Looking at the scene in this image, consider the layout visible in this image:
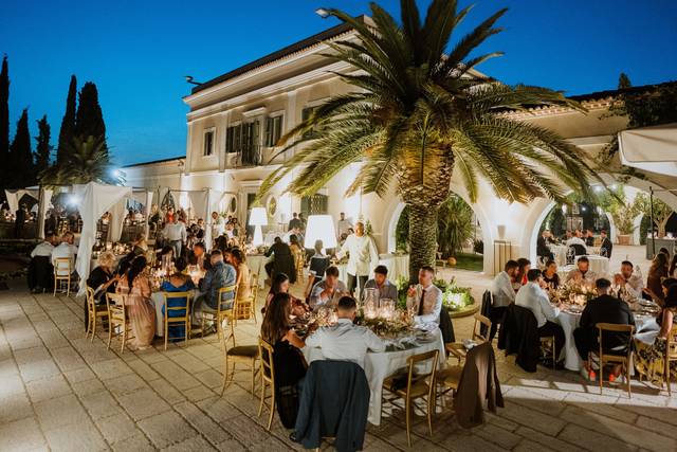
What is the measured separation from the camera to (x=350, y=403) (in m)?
3.31

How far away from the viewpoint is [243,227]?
17750 millimetres

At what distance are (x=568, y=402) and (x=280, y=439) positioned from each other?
133 inches

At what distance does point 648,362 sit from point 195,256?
822 centimetres

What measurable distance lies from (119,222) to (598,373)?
44.4 feet

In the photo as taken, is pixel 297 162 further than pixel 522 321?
Yes

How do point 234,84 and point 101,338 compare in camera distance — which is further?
point 234,84

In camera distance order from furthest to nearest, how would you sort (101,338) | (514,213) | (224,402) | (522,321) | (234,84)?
(234,84)
(514,213)
(101,338)
(522,321)
(224,402)

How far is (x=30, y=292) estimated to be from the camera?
400 inches

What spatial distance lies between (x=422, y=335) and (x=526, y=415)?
1.38 metres

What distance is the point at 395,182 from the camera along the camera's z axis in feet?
43.0

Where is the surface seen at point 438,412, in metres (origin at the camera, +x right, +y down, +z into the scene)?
(1.09, 2.02, 4.28)

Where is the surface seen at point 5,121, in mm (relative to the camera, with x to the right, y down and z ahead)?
(-27041, -8512, 32000)

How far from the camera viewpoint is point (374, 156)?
24.2ft

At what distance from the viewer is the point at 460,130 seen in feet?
20.4

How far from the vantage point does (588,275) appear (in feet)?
23.7

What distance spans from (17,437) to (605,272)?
516 inches

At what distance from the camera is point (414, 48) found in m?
6.83

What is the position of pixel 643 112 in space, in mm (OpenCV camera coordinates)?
(7007, -2599, 9039)

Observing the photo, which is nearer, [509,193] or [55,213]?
[509,193]

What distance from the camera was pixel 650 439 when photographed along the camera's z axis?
3832 mm

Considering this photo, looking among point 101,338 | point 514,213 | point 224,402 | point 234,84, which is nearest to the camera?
point 224,402

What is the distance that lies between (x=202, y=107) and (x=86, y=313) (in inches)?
649
